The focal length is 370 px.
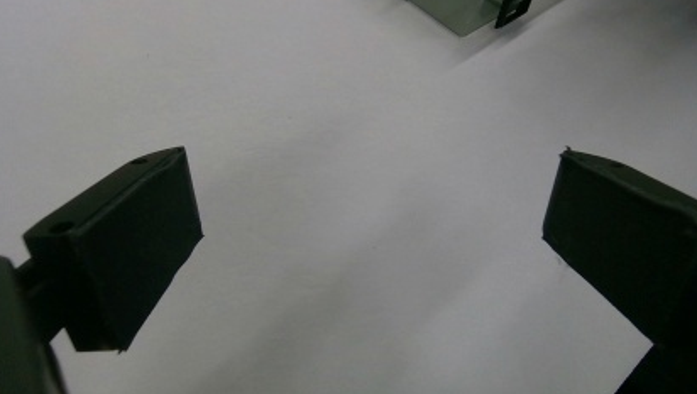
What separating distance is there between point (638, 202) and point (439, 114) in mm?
143

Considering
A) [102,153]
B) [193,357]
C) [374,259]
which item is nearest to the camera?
[193,357]

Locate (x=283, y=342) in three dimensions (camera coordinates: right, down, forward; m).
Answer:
(-0.025, 0.057, 0.142)

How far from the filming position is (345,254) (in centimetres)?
16.1

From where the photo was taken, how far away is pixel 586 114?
205mm

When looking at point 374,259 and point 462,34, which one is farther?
point 462,34

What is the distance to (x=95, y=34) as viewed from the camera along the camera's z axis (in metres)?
0.228

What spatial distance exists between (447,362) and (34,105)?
244 millimetres

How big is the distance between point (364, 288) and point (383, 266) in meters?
0.013

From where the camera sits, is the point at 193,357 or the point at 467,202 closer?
the point at 193,357

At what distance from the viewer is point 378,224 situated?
16.8 centimetres

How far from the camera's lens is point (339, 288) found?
154 millimetres

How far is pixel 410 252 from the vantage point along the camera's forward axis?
0.532 feet

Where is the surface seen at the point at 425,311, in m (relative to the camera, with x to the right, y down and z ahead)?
(0.031, 0.047, 0.150)

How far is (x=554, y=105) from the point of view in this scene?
0.681 feet

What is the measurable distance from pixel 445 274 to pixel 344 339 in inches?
2.00

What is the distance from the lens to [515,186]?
18.0 cm

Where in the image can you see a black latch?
[515, 5]
